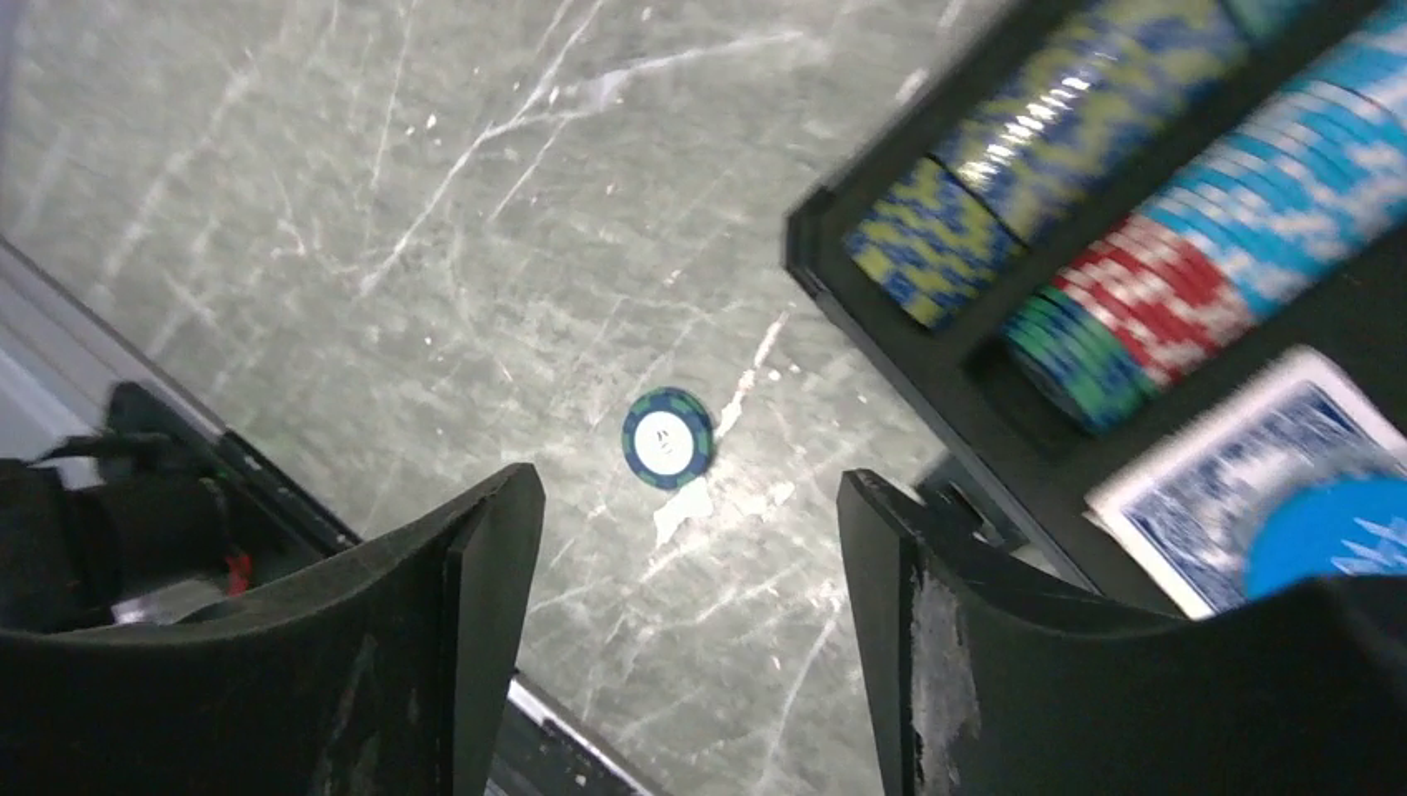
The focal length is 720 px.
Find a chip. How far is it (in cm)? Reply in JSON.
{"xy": [669, 438], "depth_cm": 30.1}
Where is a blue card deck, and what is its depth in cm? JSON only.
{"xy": [1236, 473], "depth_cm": 18.4}
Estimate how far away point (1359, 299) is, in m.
0.176
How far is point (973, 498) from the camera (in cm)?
21.7
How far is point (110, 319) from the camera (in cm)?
43.7
